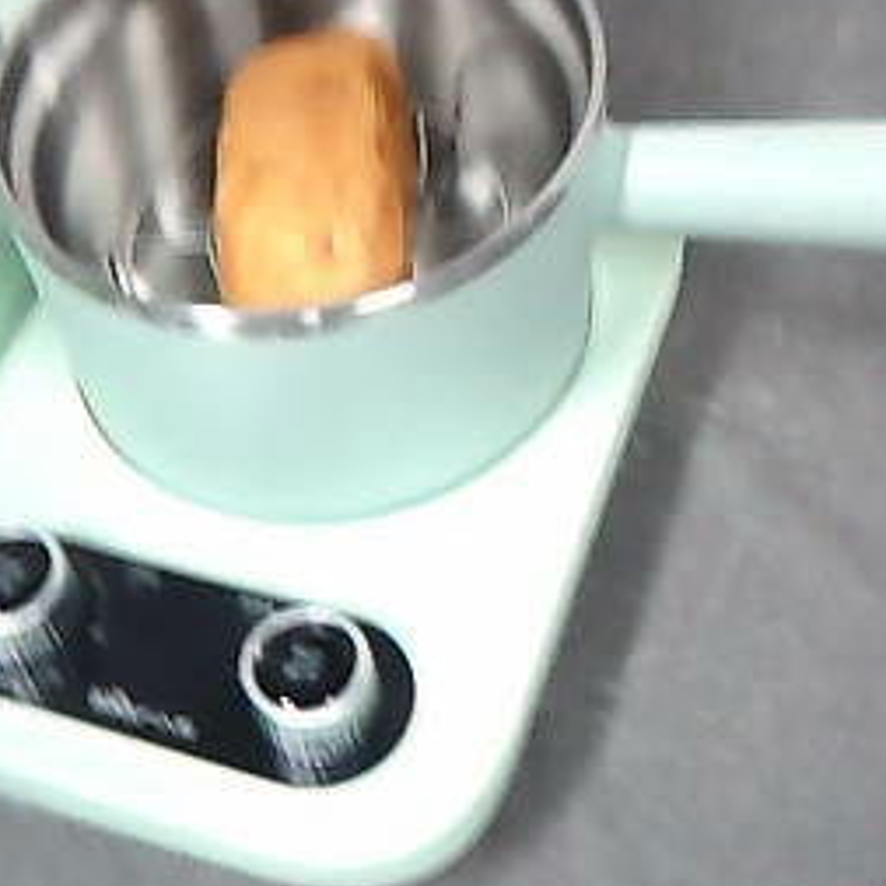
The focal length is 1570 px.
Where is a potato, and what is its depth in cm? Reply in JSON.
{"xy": [313, 169], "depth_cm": 38.3}
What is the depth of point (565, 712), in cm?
45.0
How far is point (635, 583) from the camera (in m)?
0.470
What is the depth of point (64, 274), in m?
0.374
